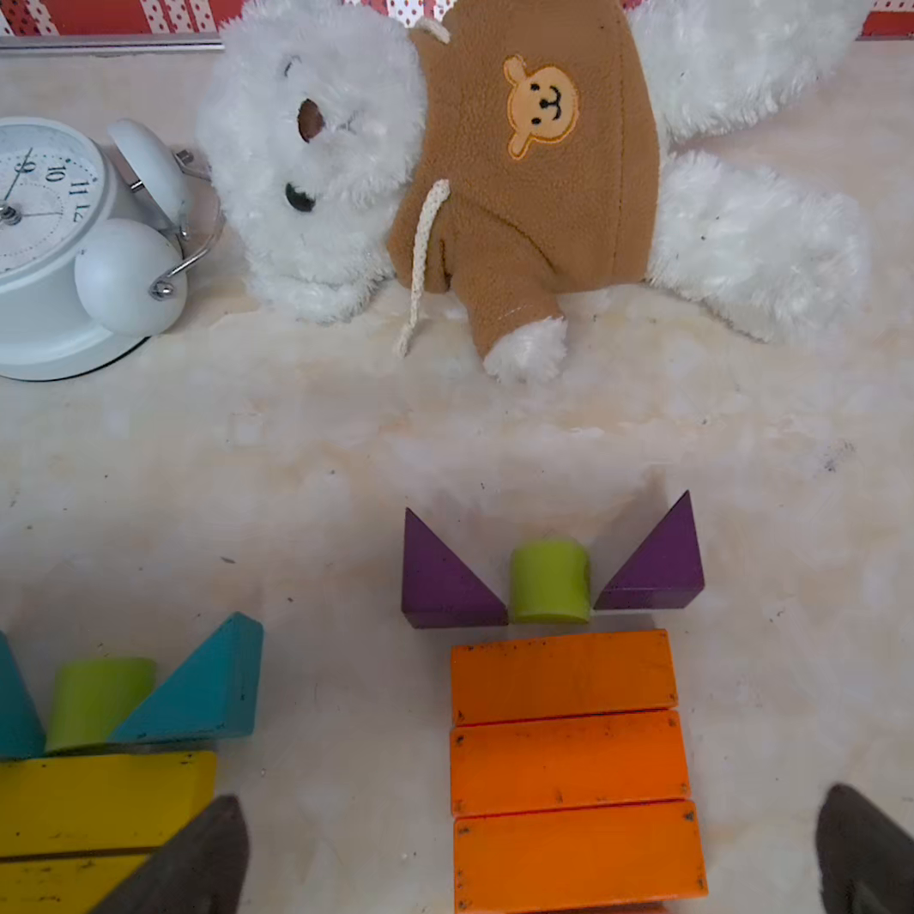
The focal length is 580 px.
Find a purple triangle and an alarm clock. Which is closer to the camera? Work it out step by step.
Purple triangle: at (661, 577), depth ~ 23.1 cm
Alarm clock: at (37, 248), depth ~ 26.4 cm
Compare the depths: 23.1 < 26.4
Closer to the camera: purple triangle
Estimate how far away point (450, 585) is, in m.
0.23
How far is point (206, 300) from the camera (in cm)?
31.1
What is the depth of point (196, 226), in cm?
32.2
